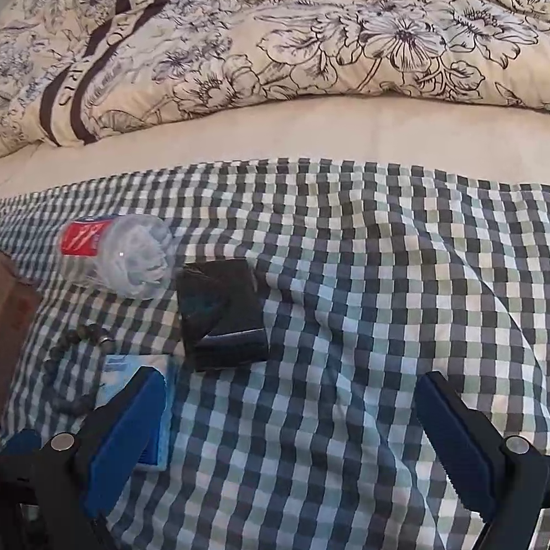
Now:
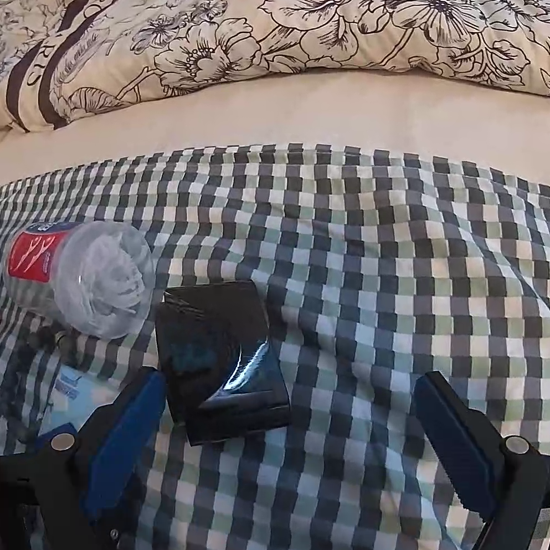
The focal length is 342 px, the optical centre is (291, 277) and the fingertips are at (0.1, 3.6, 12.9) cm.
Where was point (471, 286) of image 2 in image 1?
[408, 257]
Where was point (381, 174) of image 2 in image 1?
[345, 178]
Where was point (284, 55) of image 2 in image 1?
[279, 85]
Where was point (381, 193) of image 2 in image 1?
[344, 192]
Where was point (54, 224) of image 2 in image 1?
[98, 217]
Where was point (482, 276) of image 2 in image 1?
[416, 248]
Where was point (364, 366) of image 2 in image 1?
[323, 313]
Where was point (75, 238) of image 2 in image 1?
[117, 225]
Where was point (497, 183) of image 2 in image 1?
[439, 180]
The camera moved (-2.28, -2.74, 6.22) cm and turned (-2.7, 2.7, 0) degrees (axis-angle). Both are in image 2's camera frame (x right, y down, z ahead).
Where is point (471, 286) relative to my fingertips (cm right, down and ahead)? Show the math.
Same point in image 1: (408, 257)
Lens distortion: too large to triangulate
Depth ≈ 15.3 cm
Right of the camera ≈ 8.9 cm
Down from the camera ≈ 0.4 cm
From the fingertips = (right, down, depth) - fingertips = (8.9, 0.4, 15.3) - (0.1, 3.6, 12.9) = (8.8, -3.2, 2.4) cm
If I closed now, would that point be between the fingertips? no
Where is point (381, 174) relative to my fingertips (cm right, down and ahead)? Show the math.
Same point in image 1: (345, 178)
Lens distortion: small
Corrected for the turn = (345, 178) rotated by (2.7, -2.7, 0) degrees = (329, 161)
Parallax in x = 329 - 381 = -52 px
Pixels from centre = 329 - 291 = 38 px
Depth = (focal length × move right - pixels from centre × move ahead) / parallax = (342 × (-2.28) - 38 × 6.22) / (-52) = (-779.76 - 236.36) / (-52) = -1016.12 / (-52) = 19.5 cm
Right of the camera ≈ 5.5 cm
Down from the camera ≈ -6.3 cm
From the fingertips = (right, down, depth) - fingertips = (5.5, -6.3, 19.5) - (0.1, 3.6, 12.9) = (5.4, -9.9, 6.6) cm
If I closed now, would that point be between the fingertips? no
